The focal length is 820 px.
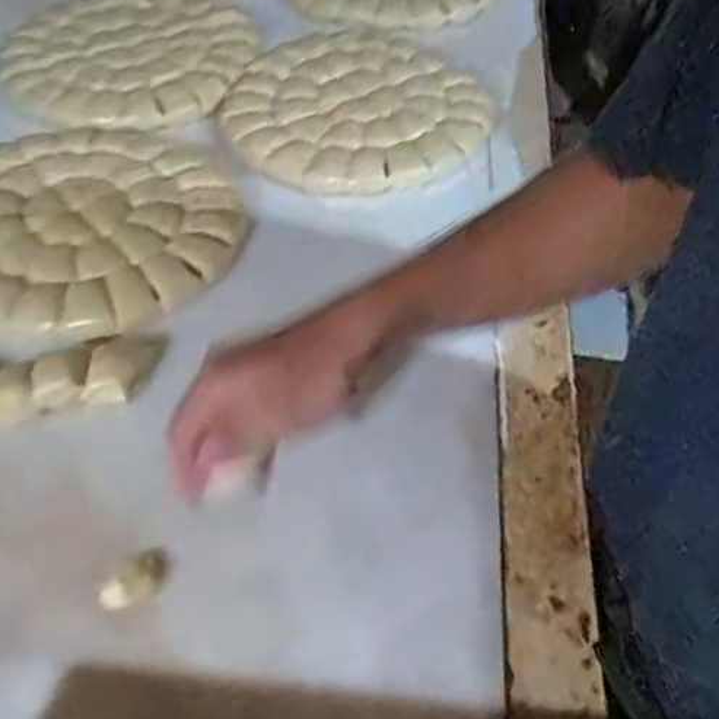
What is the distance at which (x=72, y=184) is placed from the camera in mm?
792

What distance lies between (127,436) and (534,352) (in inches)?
13.41

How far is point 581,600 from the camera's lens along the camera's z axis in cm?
55.6

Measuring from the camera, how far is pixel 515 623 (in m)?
0.55

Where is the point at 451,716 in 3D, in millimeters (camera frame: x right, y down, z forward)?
(58, 225, 511)

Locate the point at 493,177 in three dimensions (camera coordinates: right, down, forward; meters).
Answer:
(0.145, -0.197, 0.888)

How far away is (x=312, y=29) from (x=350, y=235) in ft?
1.12

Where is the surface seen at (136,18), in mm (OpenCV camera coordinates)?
(-269, -411, 1006)

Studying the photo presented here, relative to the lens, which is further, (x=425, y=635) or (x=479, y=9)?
(x=479, y=9)

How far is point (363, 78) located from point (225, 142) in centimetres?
19.6

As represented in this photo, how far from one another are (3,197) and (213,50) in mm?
350

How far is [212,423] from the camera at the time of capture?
0.47 m

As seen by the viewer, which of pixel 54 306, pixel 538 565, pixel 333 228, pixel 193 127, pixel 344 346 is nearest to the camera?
pixel 344 346

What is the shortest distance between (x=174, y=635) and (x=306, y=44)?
2.349 ft

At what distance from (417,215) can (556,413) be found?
279 millimetres

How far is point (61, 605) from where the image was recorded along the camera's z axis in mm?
556

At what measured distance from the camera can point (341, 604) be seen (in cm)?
58.2

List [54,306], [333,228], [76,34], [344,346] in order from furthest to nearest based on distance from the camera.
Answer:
[76,34], [333,228], [54,306], [344,346]

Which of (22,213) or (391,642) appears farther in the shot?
(22,213)

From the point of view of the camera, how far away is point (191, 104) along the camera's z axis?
0.93 metres

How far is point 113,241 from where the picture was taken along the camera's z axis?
76.3 cm

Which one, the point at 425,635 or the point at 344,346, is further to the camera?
the point at 425,635

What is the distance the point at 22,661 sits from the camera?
0.53 m
